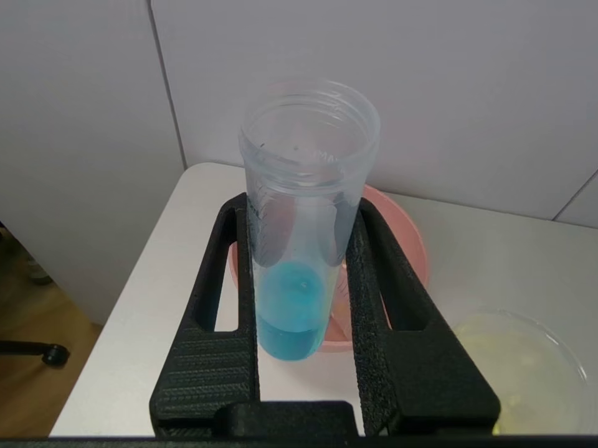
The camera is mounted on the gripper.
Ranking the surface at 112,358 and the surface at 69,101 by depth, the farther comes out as the surface at 69,101.
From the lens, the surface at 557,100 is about 328 mm away.
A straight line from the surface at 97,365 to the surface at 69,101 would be 279 mm long.
